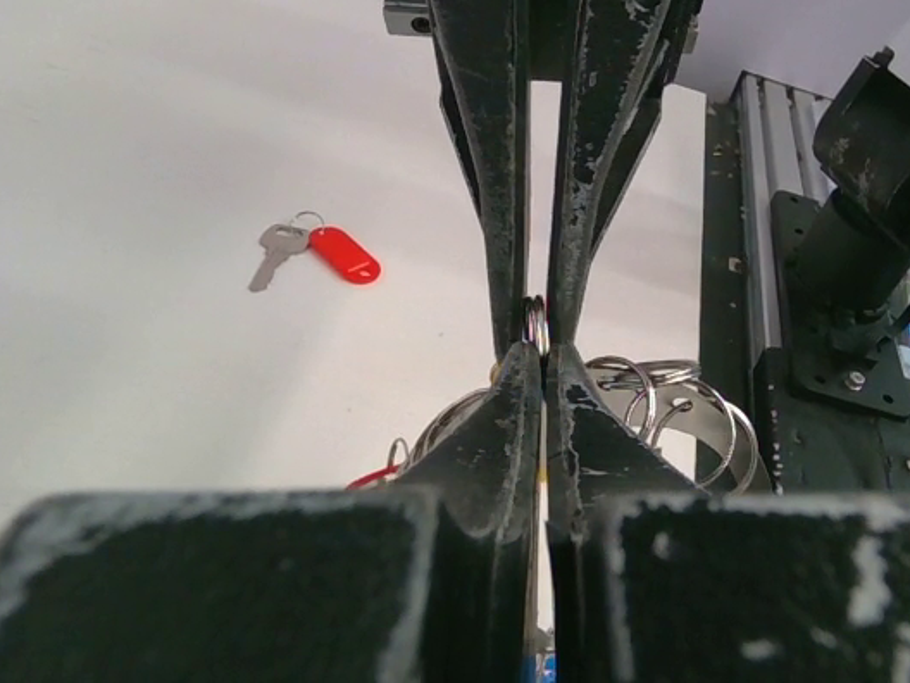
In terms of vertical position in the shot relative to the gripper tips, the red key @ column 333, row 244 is further up.
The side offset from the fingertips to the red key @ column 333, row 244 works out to 120 mm to the left.
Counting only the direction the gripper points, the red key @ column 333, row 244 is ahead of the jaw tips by 194 mm.
